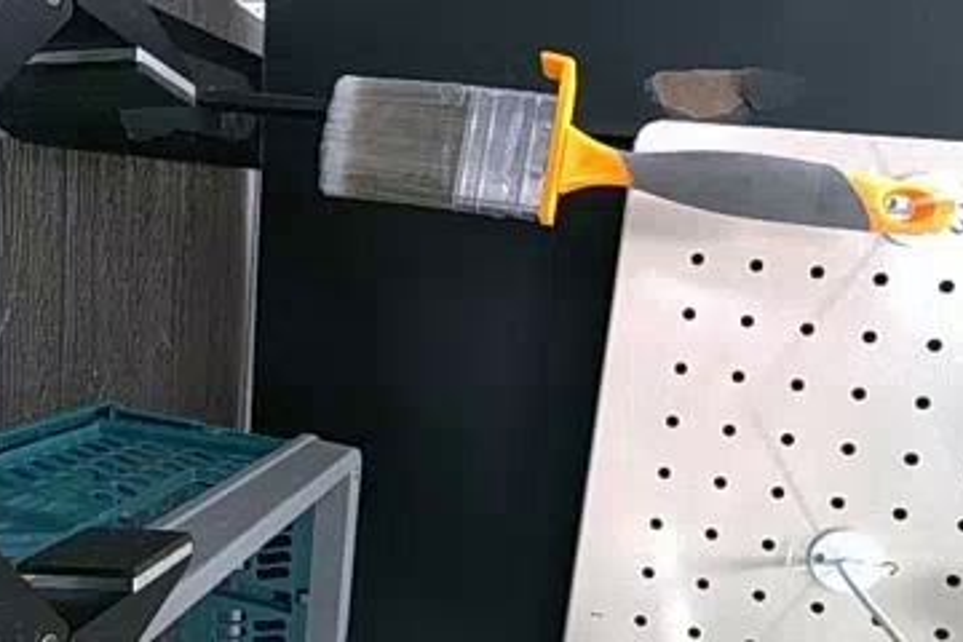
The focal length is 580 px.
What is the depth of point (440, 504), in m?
0.399
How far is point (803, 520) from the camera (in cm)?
31.5
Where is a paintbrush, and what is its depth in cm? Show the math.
Location: (434, 145)
Endpoints: (329, 108), (943, 195)
Apparent size = √((943 - 329)² + (195 - 108)²) = 620 px
Real size ≈ 26.2 cm
Depth = focal length × real size / apparent size = 580 × 26.2 / 620 = 24.5 cm
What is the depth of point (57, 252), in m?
0.312
